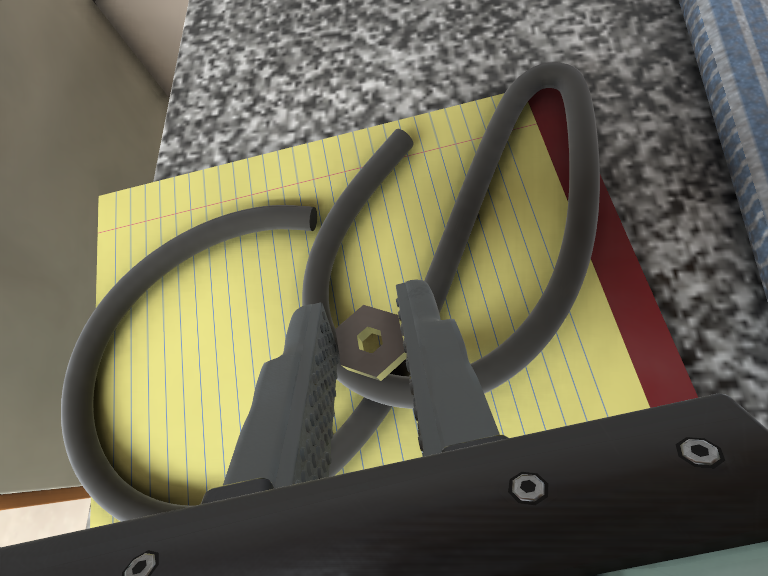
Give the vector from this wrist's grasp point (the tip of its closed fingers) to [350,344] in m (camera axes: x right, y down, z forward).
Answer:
(-0.005, 0.008, -0.003)

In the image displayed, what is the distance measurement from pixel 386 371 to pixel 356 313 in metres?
0.022

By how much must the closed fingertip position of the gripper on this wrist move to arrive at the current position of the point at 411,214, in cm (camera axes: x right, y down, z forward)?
(2.2, -5.2, 10.6)

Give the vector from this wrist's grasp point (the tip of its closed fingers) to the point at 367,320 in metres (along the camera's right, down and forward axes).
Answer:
(0.001, 0.001, -0.001)

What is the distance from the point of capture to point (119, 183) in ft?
1.943

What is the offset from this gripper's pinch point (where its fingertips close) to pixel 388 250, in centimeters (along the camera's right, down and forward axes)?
(0.9, -3.1, 10.1)

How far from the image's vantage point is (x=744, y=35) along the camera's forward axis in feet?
0.822

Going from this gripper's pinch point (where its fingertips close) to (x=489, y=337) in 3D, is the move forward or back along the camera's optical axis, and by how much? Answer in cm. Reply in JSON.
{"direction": "forward", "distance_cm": 7.8}

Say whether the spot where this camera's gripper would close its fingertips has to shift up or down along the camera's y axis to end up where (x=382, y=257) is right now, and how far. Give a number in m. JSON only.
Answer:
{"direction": "up", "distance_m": 0.027}

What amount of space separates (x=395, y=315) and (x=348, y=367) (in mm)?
23

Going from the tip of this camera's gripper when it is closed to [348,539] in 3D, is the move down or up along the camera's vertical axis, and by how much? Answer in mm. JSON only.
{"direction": "down", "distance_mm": 20}

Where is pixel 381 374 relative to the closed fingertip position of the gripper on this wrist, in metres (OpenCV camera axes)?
(0.005, 0.018, -0.006)

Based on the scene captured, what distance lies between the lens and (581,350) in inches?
8.76

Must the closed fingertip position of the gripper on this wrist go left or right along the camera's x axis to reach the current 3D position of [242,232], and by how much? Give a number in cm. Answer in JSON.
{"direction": "left", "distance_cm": 7.5}

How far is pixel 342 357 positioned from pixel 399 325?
0.84 inches

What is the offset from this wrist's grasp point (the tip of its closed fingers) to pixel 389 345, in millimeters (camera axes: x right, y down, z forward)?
(8, 8, -5)

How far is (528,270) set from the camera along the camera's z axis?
0.785 feet

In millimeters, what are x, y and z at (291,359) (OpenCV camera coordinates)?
(-24, 19, 119)

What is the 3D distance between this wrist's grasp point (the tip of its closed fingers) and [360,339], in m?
0.008

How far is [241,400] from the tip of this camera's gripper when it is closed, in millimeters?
117
